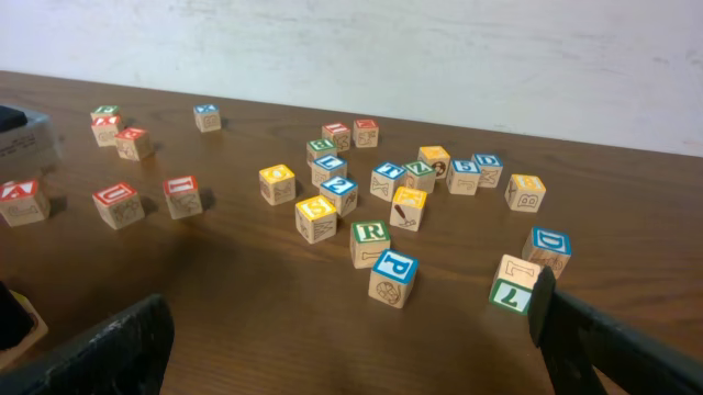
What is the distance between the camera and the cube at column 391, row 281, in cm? Roughly 27.2 centimetres from the viewpoint.
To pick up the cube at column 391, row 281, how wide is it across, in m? 0.033 metres, roughly.
